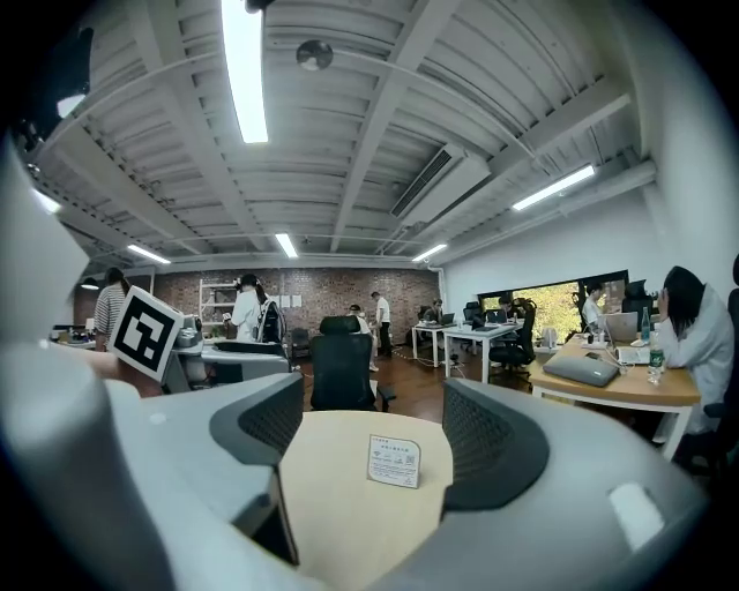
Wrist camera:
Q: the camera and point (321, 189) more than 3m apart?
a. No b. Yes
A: a
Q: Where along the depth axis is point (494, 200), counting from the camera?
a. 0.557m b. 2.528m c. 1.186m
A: b
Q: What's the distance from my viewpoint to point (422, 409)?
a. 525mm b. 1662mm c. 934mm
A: b
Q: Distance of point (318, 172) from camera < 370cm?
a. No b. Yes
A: b
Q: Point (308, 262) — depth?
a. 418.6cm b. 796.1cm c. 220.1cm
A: a
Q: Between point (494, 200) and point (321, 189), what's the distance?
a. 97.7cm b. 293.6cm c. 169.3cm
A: b
